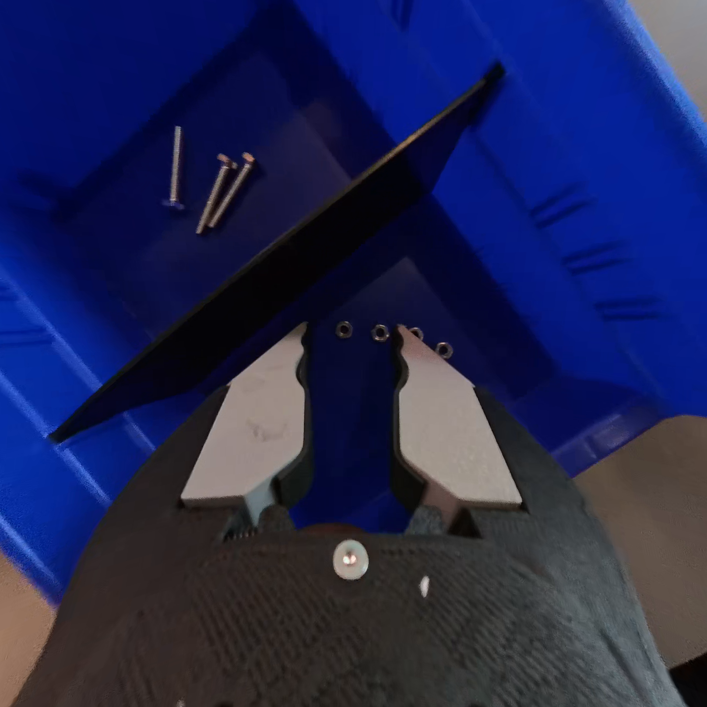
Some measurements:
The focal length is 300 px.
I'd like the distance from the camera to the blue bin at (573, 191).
The camera is 0.098 m from the blue bin at (573, 191).

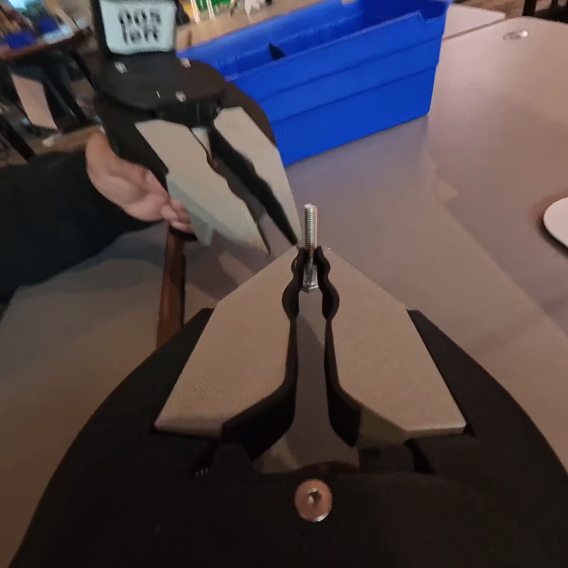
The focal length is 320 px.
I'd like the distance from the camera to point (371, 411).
The camera is 0.066 m from point (371, 411).

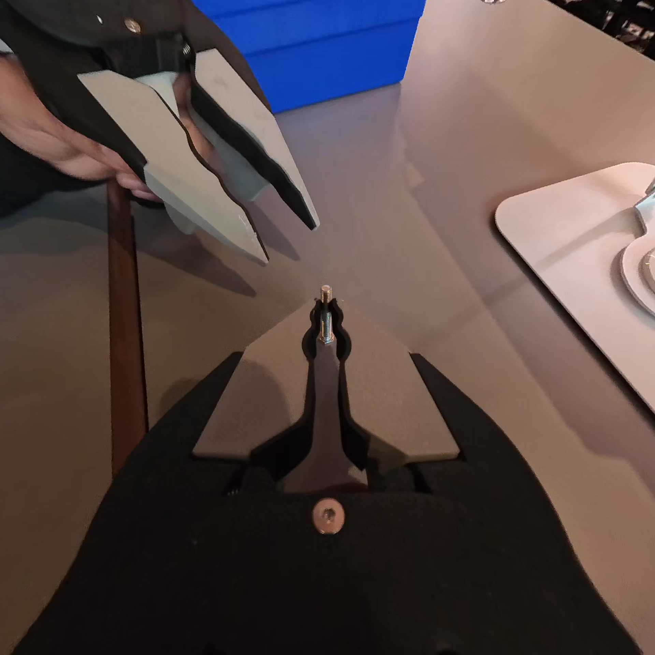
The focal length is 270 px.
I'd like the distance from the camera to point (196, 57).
The camera is 0.139 m from point (196, 57).

